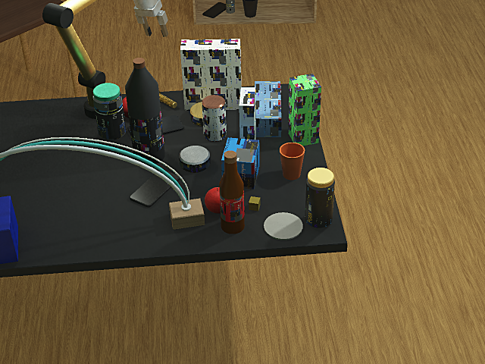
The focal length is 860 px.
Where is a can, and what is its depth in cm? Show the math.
Location: (195, 158)
Endpoints: (179, 159), (209, 159)
Apparent size = 209 - 179 = 30 px
Physical size ≈ 8.1 cm
Depth = focal length × physical size / apparent size = 860 × 8.1 / 30 = 232.2 cm
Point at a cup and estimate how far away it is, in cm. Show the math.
Location: (292, 160)
Endpoints: (292, 142), (292, 179)
Apparent size = 179 - 142 = 37 px
Physical size ≈ 9.8 cm
Depth = focal length × physical size / apparent size = 860 × 9.8 / 37 = 227.8 cm
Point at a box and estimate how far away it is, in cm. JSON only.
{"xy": [267, 108], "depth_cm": 246.2}
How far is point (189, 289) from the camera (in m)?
2.834
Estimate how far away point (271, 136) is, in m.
2.463
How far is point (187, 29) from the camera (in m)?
4.158
